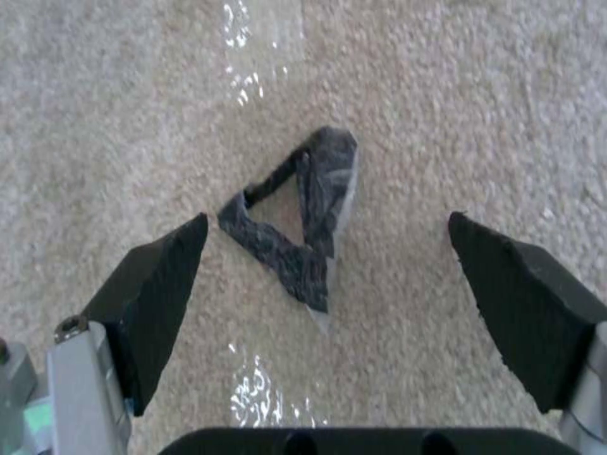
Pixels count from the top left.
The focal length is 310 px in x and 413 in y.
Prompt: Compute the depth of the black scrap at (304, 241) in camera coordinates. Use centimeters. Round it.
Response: 13

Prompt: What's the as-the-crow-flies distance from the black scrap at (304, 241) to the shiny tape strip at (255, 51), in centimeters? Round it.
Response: 8

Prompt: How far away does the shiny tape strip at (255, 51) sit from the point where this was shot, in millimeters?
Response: 158

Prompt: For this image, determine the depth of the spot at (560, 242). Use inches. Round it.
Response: 5

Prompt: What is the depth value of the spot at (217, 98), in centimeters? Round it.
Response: 16

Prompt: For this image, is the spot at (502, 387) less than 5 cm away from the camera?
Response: no

